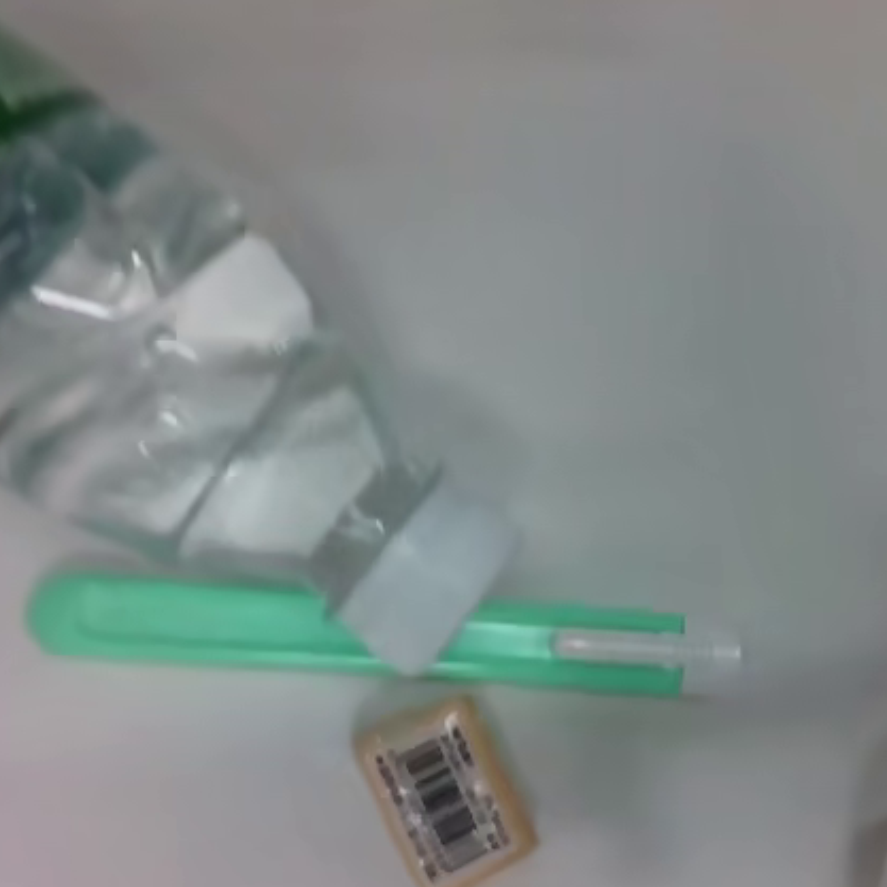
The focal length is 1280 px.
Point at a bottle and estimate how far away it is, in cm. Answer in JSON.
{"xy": [120, 349], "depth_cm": 19.5}
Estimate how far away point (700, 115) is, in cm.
27.6
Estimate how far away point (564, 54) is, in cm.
27.3
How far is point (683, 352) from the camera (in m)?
0.27
